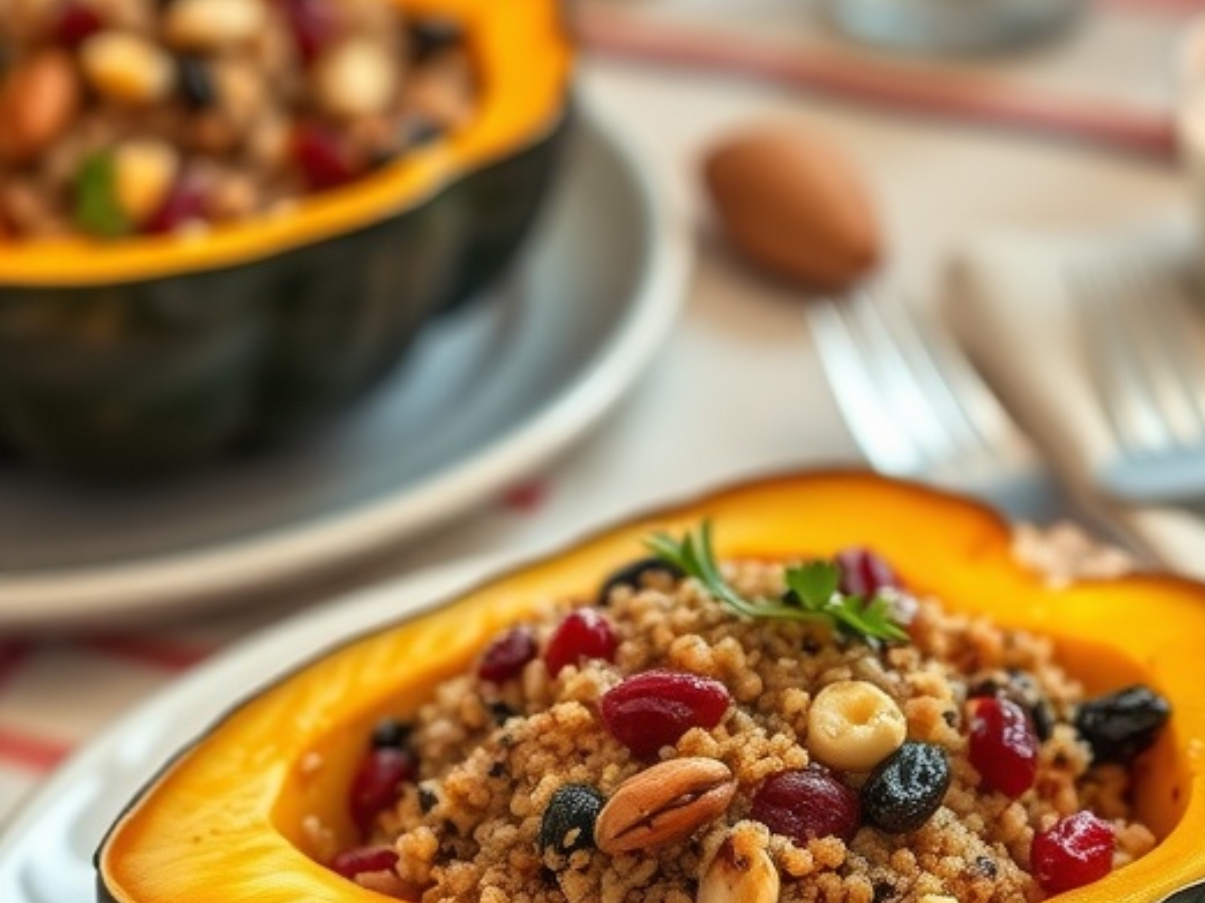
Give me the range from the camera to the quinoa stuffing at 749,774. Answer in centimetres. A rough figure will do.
The depth is 53 cm.
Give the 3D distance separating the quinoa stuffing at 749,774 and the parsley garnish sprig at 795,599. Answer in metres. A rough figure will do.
They're about 0.03 m apart.
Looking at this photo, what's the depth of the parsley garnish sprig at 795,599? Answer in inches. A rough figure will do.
21 in from the camera.
